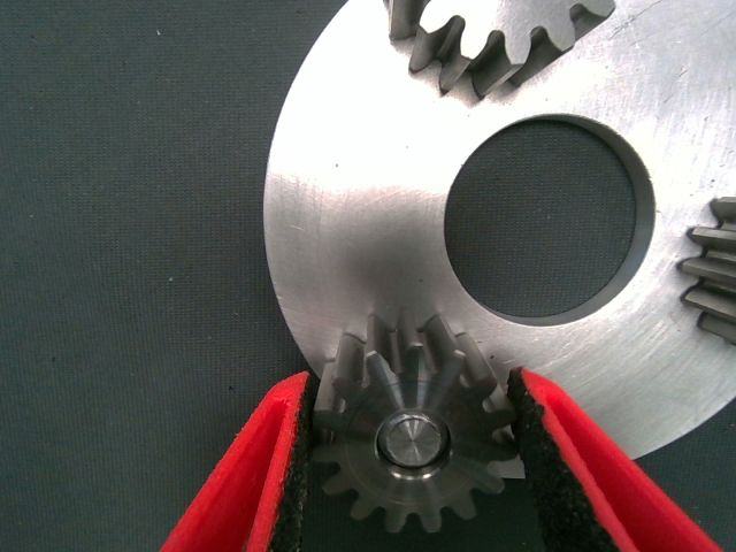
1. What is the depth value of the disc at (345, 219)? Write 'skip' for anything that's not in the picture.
approx. 10.5 cm
